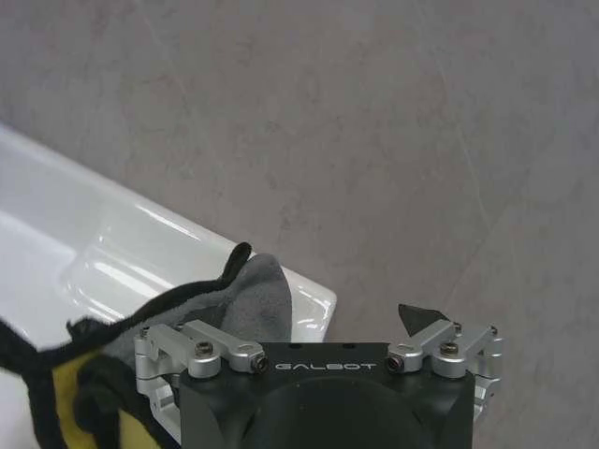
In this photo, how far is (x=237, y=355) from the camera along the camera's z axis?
0.12m

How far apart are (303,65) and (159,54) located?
128 mm

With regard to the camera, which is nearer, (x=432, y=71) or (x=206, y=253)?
(x=432, y=71)

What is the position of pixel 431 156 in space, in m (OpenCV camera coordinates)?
(0.115, -0.059, 0.304)

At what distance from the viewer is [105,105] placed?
0.34 meters

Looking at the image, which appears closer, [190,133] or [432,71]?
[432,71]

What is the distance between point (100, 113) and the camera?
0.34 metres

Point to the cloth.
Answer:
(257, 297)

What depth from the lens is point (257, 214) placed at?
0.34 metres

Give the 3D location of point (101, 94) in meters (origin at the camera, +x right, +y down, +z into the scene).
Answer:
(-0.177, -0.123, 0.334)

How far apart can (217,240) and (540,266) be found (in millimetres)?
286

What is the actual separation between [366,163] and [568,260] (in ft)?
0.62

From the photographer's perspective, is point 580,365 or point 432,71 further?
point 580,365

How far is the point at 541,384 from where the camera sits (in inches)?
13.16

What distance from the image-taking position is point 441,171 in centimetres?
30.5

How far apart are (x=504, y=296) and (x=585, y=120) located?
0.16 meters

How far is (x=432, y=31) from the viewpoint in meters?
0.28

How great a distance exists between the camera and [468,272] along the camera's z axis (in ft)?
1.06
